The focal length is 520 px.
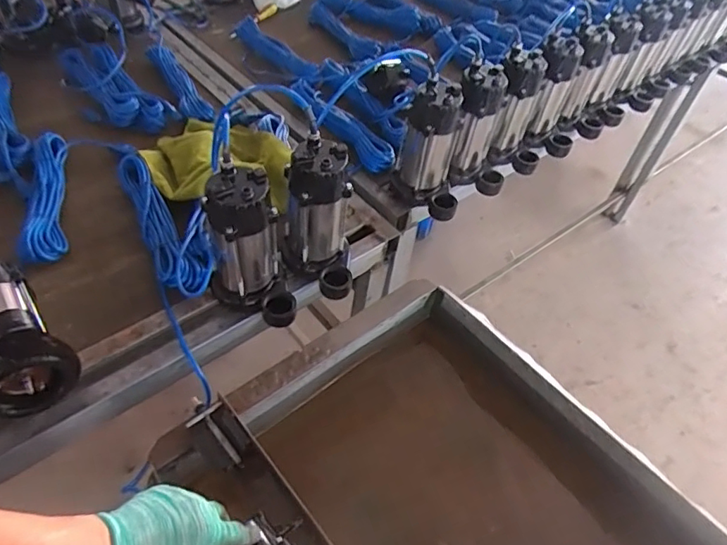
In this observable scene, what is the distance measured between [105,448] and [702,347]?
85.78 inches

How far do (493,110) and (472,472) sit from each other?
2.288 feet

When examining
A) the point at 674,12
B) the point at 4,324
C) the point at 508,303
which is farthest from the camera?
the point at 508,303

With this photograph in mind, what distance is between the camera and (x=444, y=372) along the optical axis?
3.235 feet

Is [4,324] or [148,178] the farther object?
[148,178]

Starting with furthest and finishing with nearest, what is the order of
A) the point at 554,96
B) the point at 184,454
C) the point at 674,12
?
the point at 674,12
the point at 554,96
the point at 184,454

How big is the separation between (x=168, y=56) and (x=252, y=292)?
95.6 centimetres

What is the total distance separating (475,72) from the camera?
1034 mm

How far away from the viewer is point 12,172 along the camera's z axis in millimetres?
1070

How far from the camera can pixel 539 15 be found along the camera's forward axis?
182.3 centimetres

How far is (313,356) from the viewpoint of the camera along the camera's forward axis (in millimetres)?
845

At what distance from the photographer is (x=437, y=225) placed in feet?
7.426

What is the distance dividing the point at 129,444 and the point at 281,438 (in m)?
1.018

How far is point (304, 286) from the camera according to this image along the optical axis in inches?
37.14

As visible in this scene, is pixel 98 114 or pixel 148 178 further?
pixel 98 114

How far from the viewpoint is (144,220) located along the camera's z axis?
1027 mm

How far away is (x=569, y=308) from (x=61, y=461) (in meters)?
1.886

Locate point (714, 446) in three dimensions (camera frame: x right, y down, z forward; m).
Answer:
(1.137, 0.563, 1.718)

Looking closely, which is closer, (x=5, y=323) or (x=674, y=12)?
(x=5, y=323)

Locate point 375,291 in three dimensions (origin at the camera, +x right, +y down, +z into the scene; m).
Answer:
(0.025, 0.042, 1.124)

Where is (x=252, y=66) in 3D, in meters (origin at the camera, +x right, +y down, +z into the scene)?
(-0.312, -0.579, 1.452)

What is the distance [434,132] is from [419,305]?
12.98 inches

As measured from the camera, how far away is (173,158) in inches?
45.31
